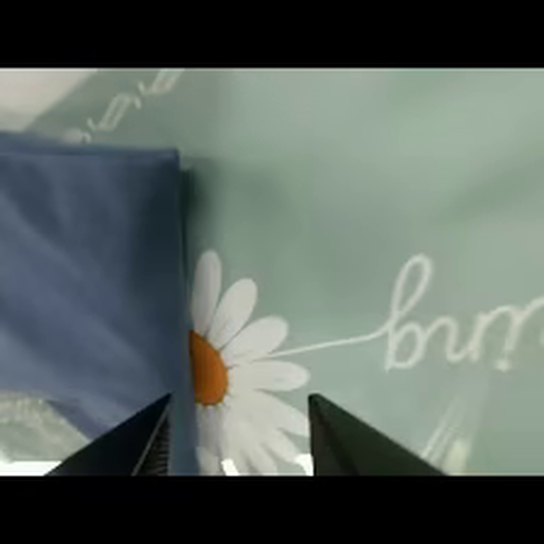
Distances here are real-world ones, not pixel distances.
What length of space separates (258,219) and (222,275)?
0.107ft

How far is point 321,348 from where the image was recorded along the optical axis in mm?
220

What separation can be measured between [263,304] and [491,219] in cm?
9.4

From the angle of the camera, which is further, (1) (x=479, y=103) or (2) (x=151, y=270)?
(2) (x=151, y=270)

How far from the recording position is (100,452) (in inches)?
5.52

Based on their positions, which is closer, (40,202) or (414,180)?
(414,180)

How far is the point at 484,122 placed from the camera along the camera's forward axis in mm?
161

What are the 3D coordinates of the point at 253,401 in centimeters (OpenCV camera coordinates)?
(0.8, 4.5, 25.1)

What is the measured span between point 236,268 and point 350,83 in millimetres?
85

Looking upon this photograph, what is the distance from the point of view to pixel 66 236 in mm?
261

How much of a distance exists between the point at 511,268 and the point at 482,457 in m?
0.069

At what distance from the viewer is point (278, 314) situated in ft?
0.745

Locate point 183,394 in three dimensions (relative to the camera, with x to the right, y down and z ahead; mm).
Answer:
(-25, 44, 262)

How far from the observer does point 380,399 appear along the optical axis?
21.2 centimetres

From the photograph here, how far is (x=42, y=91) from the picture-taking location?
262 mm

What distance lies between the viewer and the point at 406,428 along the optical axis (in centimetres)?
20.8

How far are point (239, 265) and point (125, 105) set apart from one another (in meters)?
0.084

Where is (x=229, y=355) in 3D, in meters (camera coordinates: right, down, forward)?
(-0.003, 0.024, 0.249)

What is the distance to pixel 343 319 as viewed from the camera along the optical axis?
210 millimetres

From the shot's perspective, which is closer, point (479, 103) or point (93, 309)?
point (479, 103)

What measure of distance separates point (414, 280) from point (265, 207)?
0.062 metres
